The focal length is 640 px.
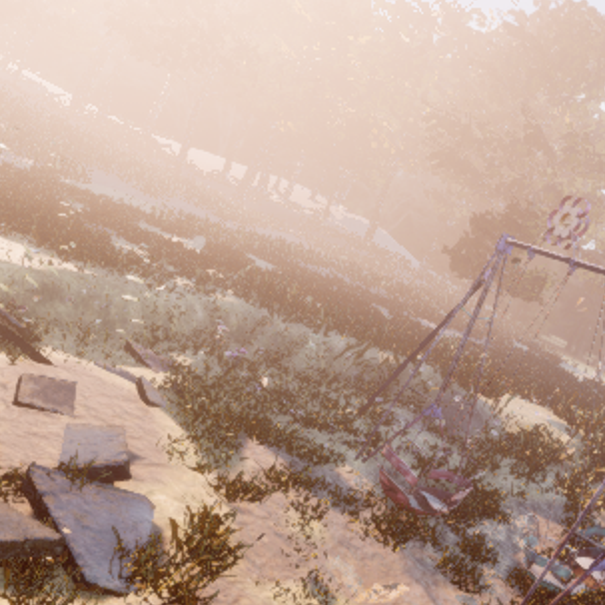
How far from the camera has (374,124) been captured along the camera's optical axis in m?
77.1

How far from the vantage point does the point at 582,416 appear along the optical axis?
22706 mm

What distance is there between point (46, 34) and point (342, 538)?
2668 inches

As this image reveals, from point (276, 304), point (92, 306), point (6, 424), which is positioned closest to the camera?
point (6, 424)

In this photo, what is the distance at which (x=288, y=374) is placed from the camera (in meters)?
20.0

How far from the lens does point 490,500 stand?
14.8 meters

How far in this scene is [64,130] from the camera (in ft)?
165

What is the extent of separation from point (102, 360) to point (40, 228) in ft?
23.1

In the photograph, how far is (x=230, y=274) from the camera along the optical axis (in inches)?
971

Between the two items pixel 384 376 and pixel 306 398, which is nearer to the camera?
pixel 306 398

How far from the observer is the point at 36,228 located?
2042cm

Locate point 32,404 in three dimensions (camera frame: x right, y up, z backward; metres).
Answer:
(-4.61, -1.80, -12.02)

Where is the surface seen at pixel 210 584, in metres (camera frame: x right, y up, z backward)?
(-1.15, -3.77, -8.76)

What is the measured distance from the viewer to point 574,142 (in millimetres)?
44240

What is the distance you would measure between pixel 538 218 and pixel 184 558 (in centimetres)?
3375

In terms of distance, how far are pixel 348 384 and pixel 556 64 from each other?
132ft

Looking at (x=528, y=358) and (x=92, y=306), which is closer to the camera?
(x=92, y=306)

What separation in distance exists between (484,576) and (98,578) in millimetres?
7441

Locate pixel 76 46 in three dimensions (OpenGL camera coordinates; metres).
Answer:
(-20.47, 24.00, -64.02)

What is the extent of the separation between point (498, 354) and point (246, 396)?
70.6ft

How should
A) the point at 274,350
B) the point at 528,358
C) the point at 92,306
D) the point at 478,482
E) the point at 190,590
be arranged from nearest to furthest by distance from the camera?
the point at 190,590, the point at 478,482, the point at 92,306, the point at 274,350, the point at 528,358

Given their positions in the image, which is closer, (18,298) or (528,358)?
(18,298)

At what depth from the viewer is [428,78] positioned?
65.0m
